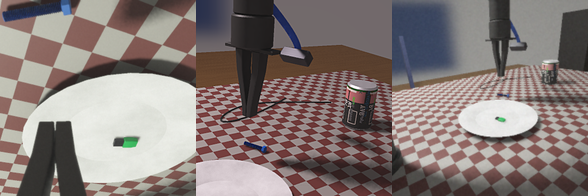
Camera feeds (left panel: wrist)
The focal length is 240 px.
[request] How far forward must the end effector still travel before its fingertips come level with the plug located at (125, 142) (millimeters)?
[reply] 86 millimeters
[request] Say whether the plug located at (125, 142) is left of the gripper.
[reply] no
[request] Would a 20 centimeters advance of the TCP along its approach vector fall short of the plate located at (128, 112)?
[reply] no
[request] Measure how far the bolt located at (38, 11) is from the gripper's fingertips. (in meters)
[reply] 0.090 meters
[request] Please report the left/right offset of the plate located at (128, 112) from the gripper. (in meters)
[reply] right: 0.074 meters
